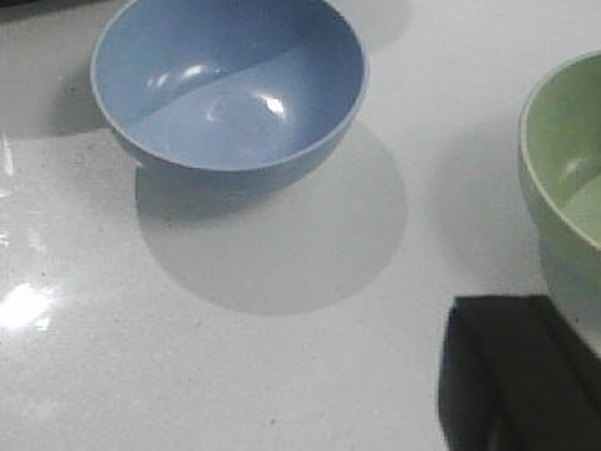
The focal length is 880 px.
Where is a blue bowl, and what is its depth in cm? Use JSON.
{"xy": [226, 73], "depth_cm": 49.1}
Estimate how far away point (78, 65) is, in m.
0.510
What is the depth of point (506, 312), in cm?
10.2
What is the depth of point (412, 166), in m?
0.459
